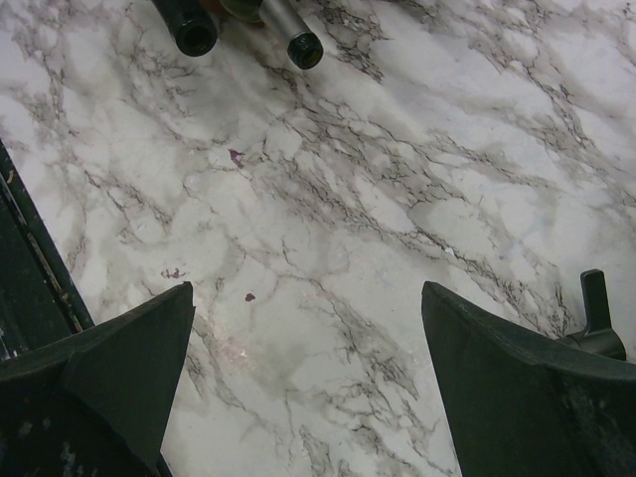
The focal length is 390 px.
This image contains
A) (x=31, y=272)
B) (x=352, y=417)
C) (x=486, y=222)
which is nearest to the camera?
(x=352, y=417)

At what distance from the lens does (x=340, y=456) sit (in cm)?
31.9

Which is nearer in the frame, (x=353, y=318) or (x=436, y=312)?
(x=436, y=312)

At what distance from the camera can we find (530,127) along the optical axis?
0.374m

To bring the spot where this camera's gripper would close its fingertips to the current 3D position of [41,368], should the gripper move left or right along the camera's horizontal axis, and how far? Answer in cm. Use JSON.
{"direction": "left", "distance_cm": 4.9}

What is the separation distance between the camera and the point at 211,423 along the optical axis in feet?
1.112

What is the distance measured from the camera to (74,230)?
1.343 ft

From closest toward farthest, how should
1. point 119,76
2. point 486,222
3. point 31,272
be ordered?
1. point 486,222
2. point 31,272
3. point 119,76

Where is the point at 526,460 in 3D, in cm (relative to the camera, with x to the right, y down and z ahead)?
(4.0, 4.3, 7.6)

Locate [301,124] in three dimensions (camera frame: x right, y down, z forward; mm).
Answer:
(-20, -122, 407)

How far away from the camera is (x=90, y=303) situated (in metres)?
0.384

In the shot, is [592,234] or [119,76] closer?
[592,234]

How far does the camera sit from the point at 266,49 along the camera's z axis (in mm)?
440

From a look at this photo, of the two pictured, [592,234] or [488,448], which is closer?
[488,448]

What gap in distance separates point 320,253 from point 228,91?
21.5 centimetres

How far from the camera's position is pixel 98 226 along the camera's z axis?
407 millimetres

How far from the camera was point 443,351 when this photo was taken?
12.2 cm

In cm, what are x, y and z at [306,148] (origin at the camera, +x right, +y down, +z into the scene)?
(-1.5, -9.5, 39.9)

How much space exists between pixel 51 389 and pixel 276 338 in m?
0.285

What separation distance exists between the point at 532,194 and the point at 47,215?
19.54 inches

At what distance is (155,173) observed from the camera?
1.361 feet

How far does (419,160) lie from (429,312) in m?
0.270

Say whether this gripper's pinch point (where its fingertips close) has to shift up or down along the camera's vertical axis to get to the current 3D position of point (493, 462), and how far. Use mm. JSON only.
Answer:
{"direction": "down", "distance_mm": 32}

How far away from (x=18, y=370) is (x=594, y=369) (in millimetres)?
105

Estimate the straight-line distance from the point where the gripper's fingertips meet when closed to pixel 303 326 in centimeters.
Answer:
21.0

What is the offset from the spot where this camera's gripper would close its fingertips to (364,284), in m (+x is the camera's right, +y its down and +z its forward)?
(0.045, 0.020, 0.205)

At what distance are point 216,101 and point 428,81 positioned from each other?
0.230 metres
